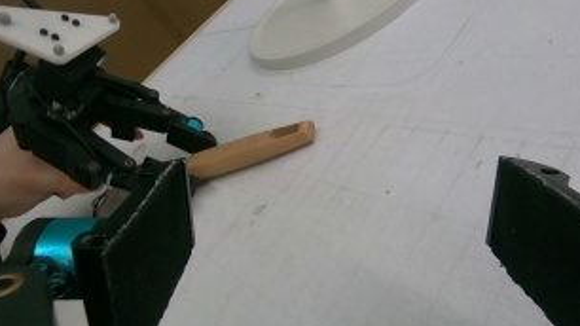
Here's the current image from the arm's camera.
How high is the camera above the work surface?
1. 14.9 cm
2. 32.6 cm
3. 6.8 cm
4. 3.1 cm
1. 14.9 cm
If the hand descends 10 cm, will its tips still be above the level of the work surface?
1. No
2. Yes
1. No
